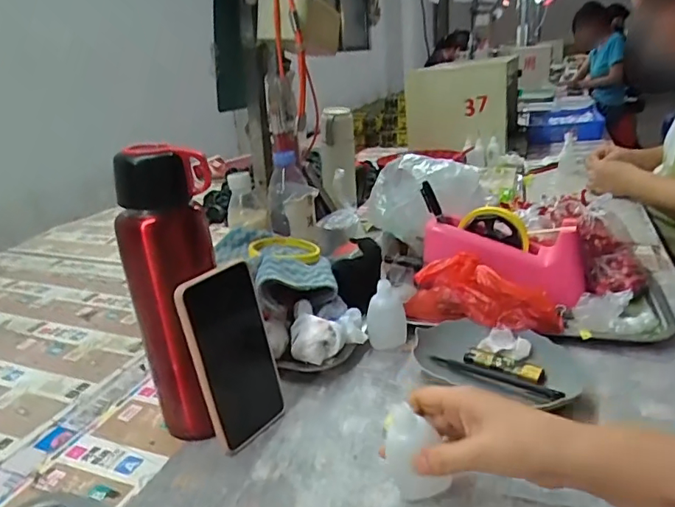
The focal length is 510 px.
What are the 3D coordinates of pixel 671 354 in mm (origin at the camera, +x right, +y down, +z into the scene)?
(340, 102, 521)

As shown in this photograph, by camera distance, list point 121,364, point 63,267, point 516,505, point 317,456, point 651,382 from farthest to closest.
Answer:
1. point 63,267
2. point 121,364
3. point 651,382
4. point 317,456
5. point 516,505

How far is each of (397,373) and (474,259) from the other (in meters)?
0.156

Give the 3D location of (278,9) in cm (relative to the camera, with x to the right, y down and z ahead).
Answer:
(-8.3, -34.1, 71.5)

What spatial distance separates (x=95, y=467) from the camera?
18.13 inches

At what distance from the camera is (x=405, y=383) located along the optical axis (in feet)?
1.733

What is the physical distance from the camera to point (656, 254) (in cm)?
74.6

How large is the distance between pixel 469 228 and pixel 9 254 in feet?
2.920

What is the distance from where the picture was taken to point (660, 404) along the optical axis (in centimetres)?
46.5

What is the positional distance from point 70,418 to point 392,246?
44.9cm

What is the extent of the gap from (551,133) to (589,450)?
4.719 ft

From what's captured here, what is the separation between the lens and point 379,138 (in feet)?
6.043

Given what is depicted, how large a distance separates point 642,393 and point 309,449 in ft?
1.030

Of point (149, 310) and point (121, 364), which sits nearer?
point (149, 310)

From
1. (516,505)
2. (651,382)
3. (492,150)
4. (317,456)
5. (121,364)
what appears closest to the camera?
(516,505)

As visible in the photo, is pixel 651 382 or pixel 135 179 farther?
pixel 651 382

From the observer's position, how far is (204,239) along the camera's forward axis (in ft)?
1.481

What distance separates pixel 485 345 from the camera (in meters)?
0.555

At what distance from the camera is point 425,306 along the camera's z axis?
1.974 feet

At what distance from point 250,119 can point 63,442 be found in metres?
0.522

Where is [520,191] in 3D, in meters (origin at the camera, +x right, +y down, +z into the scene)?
(0.407, -0.139, 1.139)

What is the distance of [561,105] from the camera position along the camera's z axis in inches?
88.07

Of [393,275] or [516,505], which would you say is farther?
[393,275]
